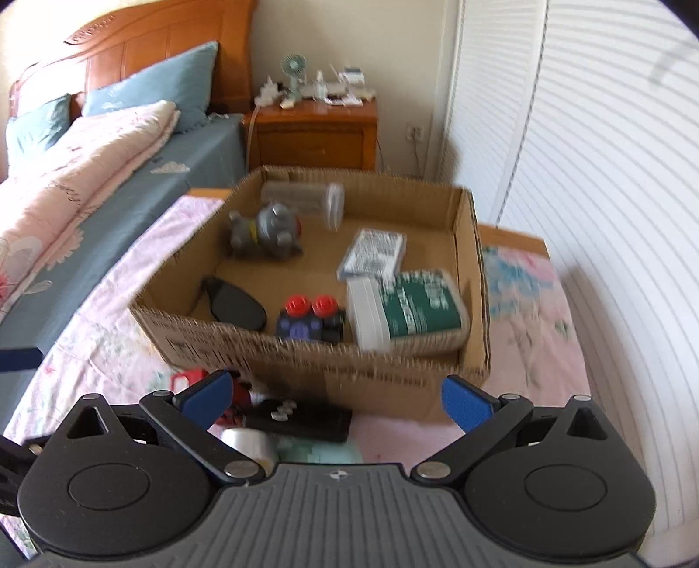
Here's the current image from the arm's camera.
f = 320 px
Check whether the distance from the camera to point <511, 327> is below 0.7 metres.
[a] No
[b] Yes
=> b
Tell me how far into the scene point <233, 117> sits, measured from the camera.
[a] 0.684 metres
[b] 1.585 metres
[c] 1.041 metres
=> c
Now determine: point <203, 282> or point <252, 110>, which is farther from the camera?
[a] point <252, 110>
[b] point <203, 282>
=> a
